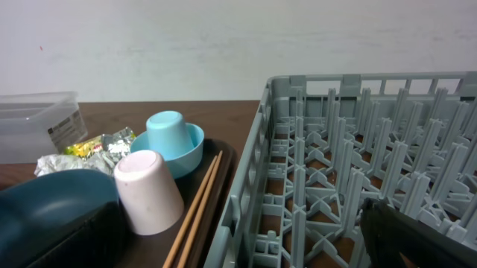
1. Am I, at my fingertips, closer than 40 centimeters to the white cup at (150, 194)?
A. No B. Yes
B
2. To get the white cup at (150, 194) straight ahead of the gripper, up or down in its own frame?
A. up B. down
B
